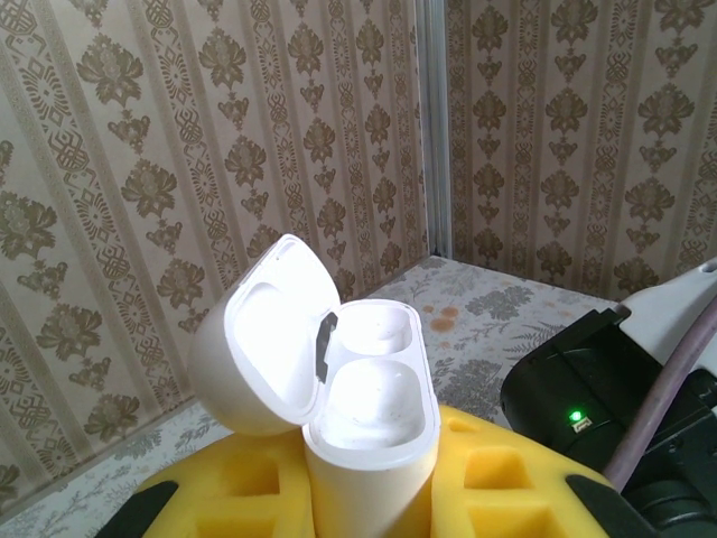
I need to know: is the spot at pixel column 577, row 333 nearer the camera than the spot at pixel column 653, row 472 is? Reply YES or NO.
NO.
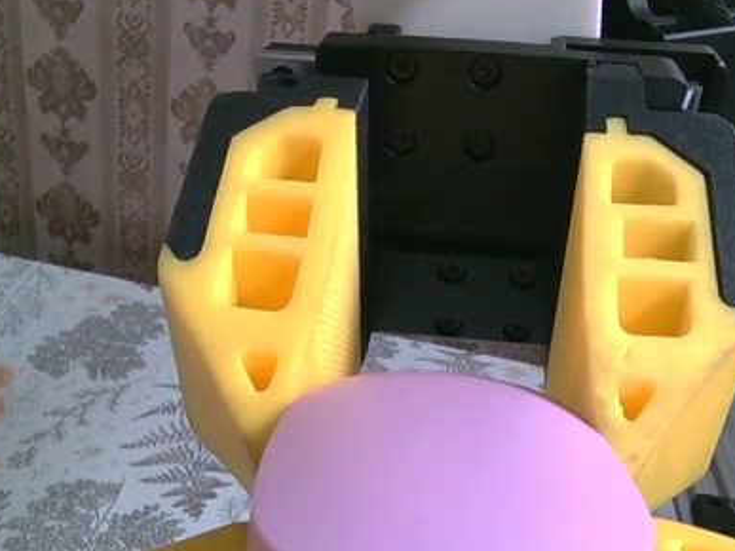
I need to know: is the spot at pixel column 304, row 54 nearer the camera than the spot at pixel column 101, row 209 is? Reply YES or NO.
YES.
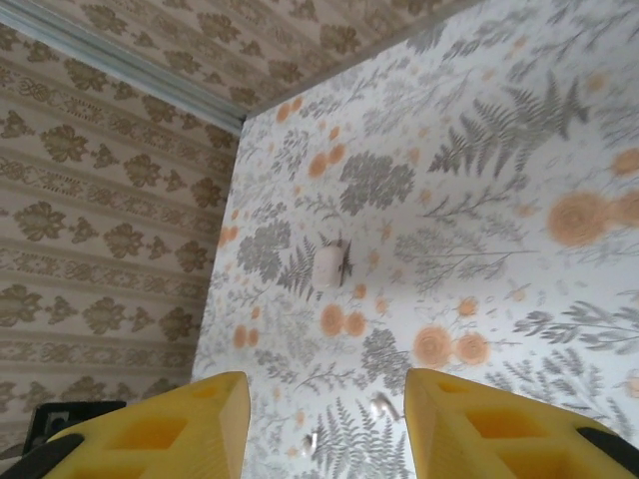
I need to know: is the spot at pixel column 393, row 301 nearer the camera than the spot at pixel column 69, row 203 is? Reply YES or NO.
YES.
